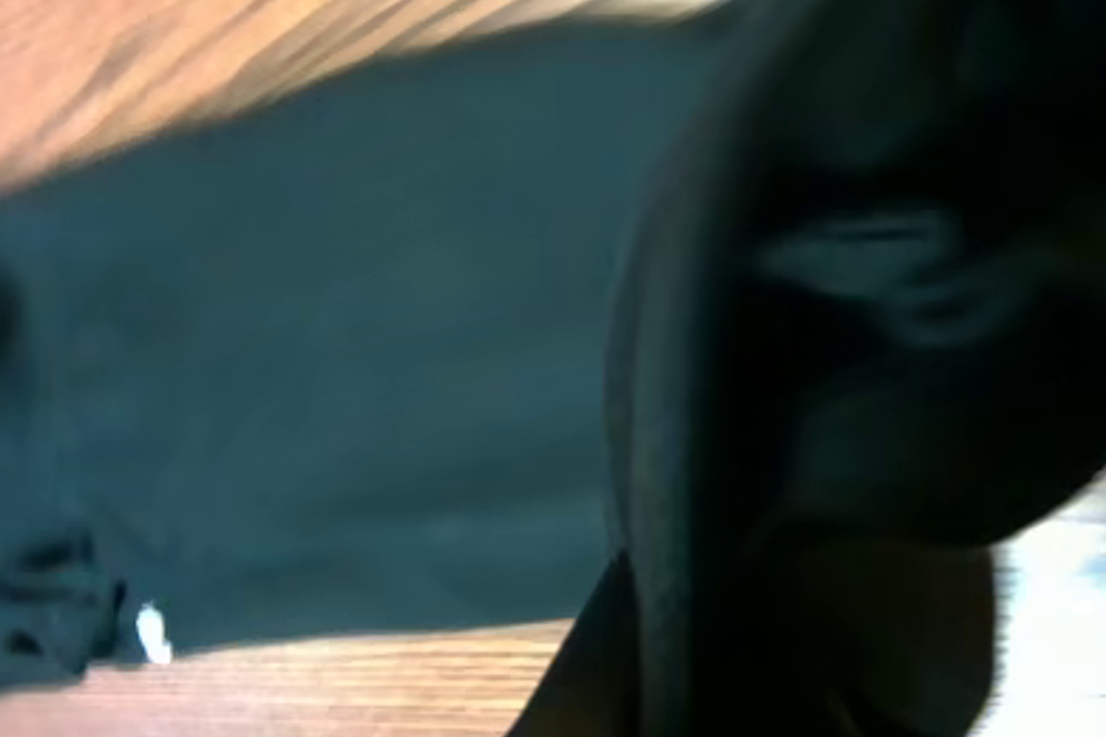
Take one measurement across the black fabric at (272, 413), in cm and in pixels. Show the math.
Actual span: about 16.6 cm
Edge pixels: (227, 123), (306, 633)
Apparent span = sqrt((306 - 227)^2 + (633 - 123)^2) = 516 px
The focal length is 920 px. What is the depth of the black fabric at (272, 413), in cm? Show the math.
Distance = focal length * actual span / apparent span = 920 * 16.6 / 516 = 29.6 cm
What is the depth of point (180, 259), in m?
0.276
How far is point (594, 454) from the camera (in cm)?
24.0
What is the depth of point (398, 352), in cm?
25.4
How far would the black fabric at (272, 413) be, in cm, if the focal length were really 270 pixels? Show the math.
Distance = focal length * actual span / apparent span = 270 * 16.6 / 516 = 8.7 cm
